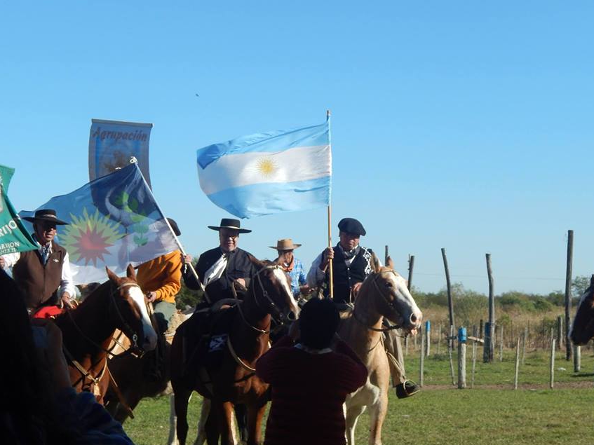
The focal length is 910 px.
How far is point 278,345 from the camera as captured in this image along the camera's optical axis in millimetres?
5983

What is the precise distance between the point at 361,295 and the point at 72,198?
3635 millimetres

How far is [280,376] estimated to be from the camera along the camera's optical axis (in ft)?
18.1

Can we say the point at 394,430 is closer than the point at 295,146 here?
No

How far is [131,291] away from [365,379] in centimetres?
381

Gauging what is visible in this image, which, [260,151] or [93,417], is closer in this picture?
[93,417]

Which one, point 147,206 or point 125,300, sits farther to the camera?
point 147,206

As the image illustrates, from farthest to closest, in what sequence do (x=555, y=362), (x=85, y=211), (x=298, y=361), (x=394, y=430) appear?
(x=555, y=362), (x=394, y=430), (x=85, y=211), (x=298, y=361)

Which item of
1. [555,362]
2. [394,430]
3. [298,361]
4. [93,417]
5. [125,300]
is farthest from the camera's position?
[555,362]

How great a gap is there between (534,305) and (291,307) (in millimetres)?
64763

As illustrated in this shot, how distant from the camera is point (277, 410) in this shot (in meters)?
5.51

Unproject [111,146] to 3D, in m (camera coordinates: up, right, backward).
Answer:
(1.04, -2.53, -12.50)

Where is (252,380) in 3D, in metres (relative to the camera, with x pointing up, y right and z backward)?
(-1.68, -0.47, -9.65)

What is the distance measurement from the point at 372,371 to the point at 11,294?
27.6 feet

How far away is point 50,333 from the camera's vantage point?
396 cm

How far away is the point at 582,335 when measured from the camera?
1085 centimetres

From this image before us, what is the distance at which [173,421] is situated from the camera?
12213 millimetres

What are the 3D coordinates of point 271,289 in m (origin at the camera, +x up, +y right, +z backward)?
(-0.71, -0.27, -9.60)

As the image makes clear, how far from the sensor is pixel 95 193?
10951 mm

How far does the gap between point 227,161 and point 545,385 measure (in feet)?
55.1

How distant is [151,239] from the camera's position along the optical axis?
10834mm

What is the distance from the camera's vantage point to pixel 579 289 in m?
74.7

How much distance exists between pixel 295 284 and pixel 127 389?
9.27 ft
